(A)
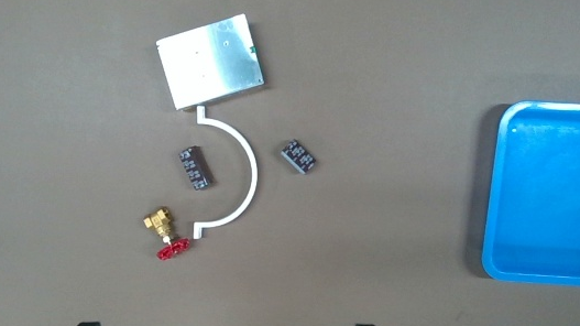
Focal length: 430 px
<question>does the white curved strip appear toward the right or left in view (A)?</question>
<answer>Left</answer>
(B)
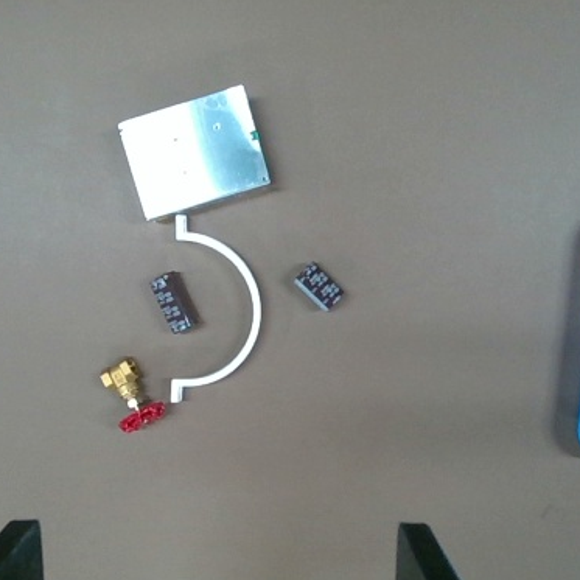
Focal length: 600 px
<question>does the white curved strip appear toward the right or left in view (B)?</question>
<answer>Left</answer>
